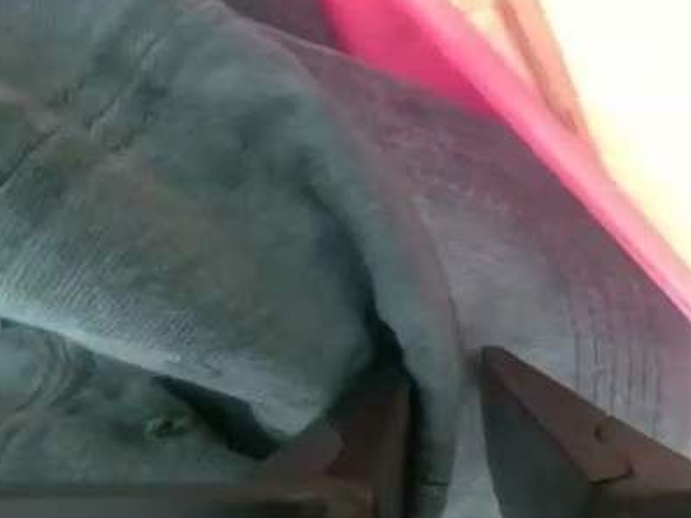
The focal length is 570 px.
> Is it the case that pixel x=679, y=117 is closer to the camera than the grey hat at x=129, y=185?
No.
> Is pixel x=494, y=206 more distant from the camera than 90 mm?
Yes.
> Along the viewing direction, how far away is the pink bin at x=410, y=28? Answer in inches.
6.0 in.
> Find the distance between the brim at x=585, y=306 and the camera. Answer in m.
0.135 m.
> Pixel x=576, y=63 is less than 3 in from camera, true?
No.
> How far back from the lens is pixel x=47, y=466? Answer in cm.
9.9 cm.
